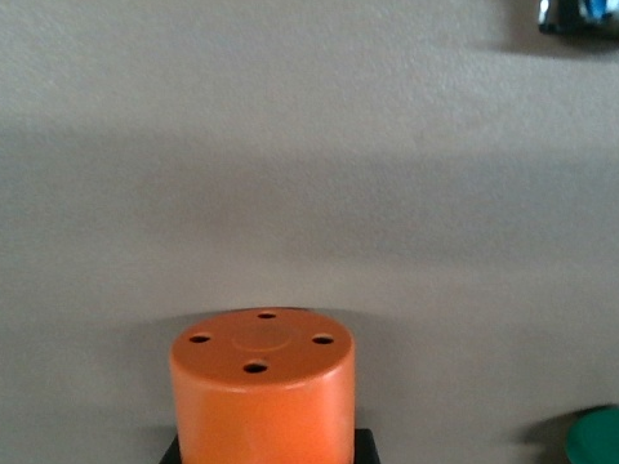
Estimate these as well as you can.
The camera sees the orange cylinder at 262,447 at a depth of 4.1 inches.
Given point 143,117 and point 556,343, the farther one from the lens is point 556,343.
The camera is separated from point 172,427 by 5.8 inches.
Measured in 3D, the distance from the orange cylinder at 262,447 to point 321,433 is 0.5 inches.
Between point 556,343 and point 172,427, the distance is 4.9 inches.
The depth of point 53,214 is 5.1 inches.
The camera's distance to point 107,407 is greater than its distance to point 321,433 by 1.3 inches.
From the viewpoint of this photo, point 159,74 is 4.9 inches away.
